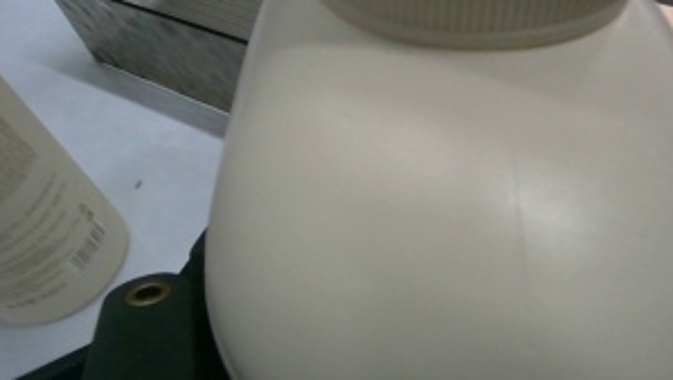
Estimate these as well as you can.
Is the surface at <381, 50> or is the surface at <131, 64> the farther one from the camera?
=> surface at <131, 64>
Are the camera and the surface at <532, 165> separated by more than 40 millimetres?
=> yes
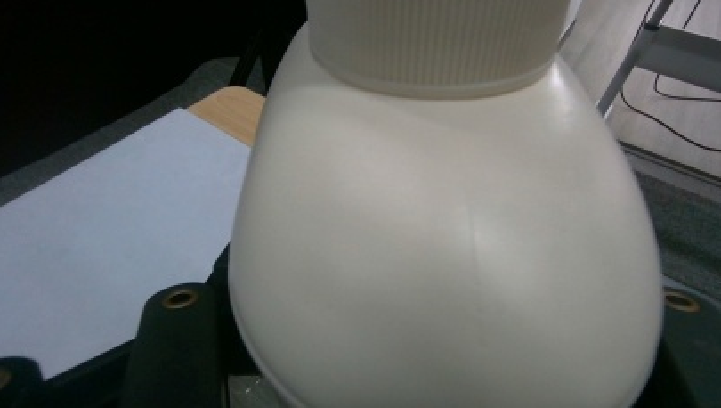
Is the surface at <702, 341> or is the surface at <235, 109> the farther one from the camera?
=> surface at <235, 109>
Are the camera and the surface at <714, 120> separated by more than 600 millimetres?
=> yes
